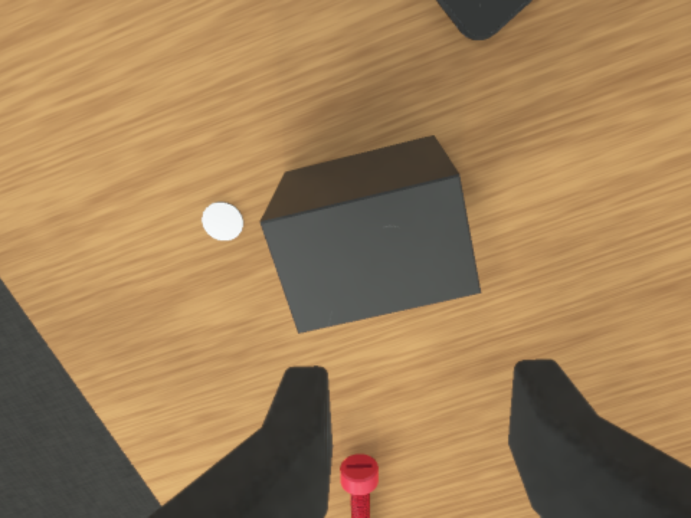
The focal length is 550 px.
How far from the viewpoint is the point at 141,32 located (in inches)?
9.51

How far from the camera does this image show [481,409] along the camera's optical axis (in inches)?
12.51

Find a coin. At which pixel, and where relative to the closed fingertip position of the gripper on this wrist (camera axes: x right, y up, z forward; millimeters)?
(222, 220), offset (-77, 52, 154)

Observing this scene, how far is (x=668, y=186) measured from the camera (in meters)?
0.262

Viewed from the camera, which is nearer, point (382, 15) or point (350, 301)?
point (350, 301)

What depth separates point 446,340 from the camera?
300 millimetres

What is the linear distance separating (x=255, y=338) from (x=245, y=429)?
6.4 centimetres

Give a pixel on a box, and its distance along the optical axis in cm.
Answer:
[370,235], 19.8 cm

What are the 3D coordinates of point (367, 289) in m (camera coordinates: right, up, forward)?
(0.009, -0.012, 0.206)

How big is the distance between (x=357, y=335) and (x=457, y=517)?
152mm

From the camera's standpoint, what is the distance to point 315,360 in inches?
12.08

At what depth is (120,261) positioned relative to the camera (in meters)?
0.285

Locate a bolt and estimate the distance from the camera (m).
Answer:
(359,482), 0.312 m

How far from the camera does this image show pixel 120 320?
29.9 centimetres

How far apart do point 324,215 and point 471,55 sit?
4.28 inches

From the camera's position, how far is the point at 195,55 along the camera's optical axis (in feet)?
0.803

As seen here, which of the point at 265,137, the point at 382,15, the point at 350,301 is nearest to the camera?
the point at 350,301

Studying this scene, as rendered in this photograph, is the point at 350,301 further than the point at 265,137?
No

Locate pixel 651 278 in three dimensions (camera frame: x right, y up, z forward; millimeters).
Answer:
(162, -10, 282)

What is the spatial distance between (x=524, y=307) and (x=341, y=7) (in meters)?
0.175
